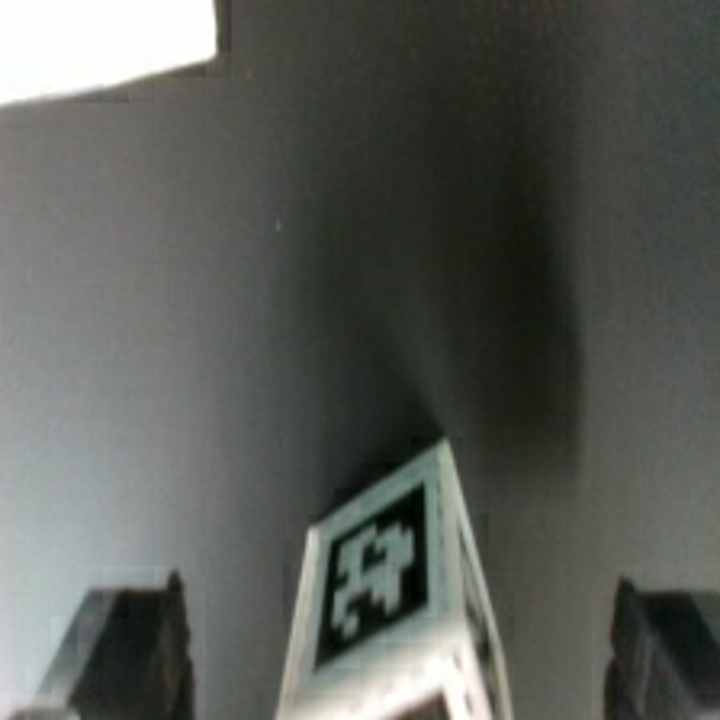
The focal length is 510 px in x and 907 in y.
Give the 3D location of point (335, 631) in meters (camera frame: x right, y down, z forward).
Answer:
(-0.005, 0.026, 0.083)

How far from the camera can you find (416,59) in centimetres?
8.5

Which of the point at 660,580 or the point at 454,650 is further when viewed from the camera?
the point at 660,580

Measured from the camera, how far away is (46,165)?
3.66 inches

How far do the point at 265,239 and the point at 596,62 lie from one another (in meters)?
0.059

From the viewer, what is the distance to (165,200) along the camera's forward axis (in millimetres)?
93

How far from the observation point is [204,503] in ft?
0.345

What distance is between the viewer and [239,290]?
0.313 ft

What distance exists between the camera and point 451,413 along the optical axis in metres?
0.097

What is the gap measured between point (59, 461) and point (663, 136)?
11.9 cm

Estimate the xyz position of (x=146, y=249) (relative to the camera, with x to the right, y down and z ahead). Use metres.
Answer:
(-0.041, -0.011, 0.095)

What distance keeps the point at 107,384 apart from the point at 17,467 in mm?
25

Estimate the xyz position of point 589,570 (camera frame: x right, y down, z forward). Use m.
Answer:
(0.045, 0.024, 0.102)

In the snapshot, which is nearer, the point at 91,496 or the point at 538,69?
the point at 538,69

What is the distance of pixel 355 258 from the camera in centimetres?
9.3

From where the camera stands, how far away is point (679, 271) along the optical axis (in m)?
0.089

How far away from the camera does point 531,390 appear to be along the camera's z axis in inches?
3.75

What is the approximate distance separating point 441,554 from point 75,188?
7.5 centimetres

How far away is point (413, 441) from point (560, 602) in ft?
0.119

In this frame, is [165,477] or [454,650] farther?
[165,477]

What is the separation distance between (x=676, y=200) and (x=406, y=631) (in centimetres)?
6.1
